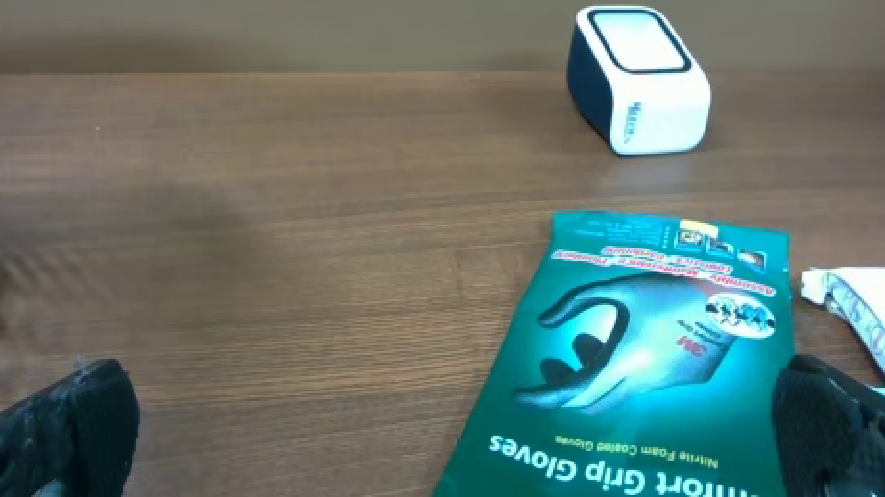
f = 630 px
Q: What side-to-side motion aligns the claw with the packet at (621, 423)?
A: 2.6 inches right
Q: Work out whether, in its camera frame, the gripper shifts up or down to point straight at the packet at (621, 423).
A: down
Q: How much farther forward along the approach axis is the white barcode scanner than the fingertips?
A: 15.4 inches
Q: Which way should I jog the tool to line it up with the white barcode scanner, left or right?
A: right
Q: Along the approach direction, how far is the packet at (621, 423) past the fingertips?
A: 4.5 inches
